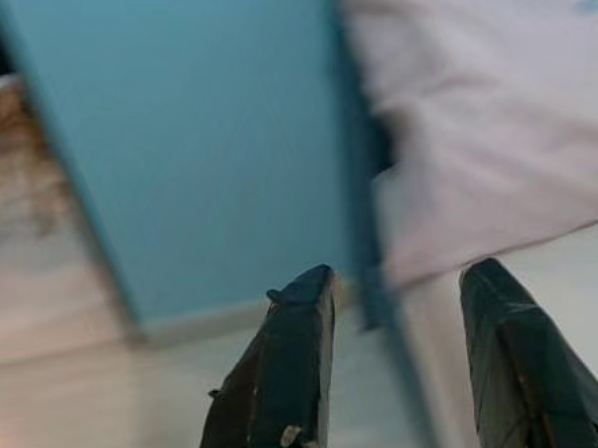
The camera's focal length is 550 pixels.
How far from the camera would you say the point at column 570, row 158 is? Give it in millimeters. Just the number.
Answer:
553
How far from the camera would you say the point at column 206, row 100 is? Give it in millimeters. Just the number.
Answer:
849
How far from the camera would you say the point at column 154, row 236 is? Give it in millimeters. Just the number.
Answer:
972
